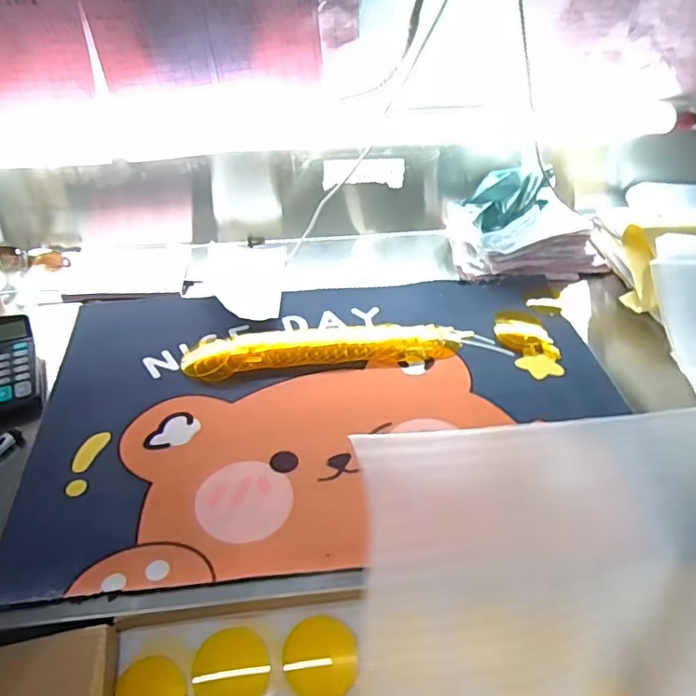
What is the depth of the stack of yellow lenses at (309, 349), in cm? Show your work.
Edges: (180, 362), (470, 336)
Physical span ≈ 38.6 cm
Apparent span = √((470 − 180)² + (362 − 336)²) = 291 px
Focal length ≈ 560 px
Depth = focal length × physical span / apparent span = 560 × 38.6 / 291 = 74.3 cm
